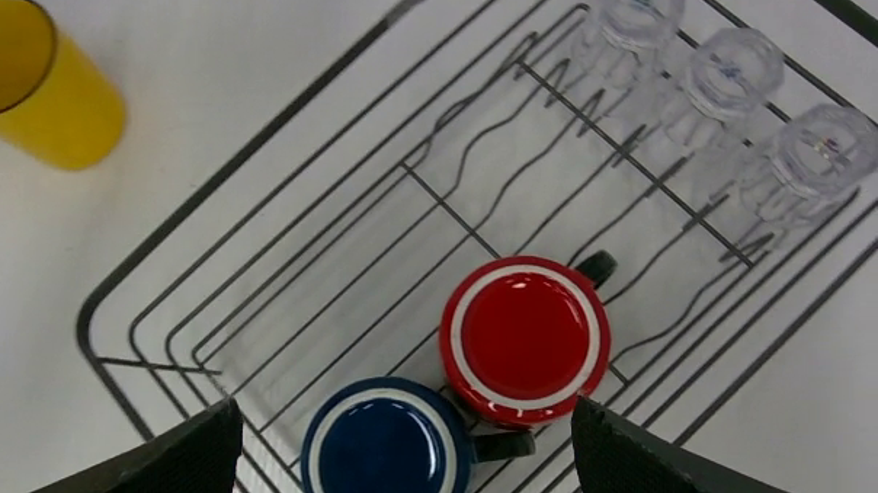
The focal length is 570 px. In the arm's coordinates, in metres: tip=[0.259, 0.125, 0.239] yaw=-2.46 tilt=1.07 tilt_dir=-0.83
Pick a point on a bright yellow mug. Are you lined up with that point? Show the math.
Bright yellow mug: at (21, 76)
Where the gripper would land if lowered straight down: (432, 427)
Error right in the image: about -0.305 m
Error up in the image: about 0.262 m
Image right, in the arm's axes = (cos(yaw), sin(yaw)) = (cos(-2.46), sin(-2.46)) = (-0.777, -0.630)
Image up, in the arm's axes = (-sin(yaw), cos(yaw)) = (0.630, -0.777)
Move = error right * image right + error up * image up = -0.305 * (-0.777, -0.630) + 0.262 * (0.630, -0.777) = (0.402, -0.011) m
Target = tip + move = (0.259, 0.125) + (0.402, -0.011) = (0.661, 0.114) m
Distance to move = sqrt(0.402^2 + (-0.011)^2) = 0.402 m
Lined up (within 0.02 m)? 0.402 >= 0.02, so no
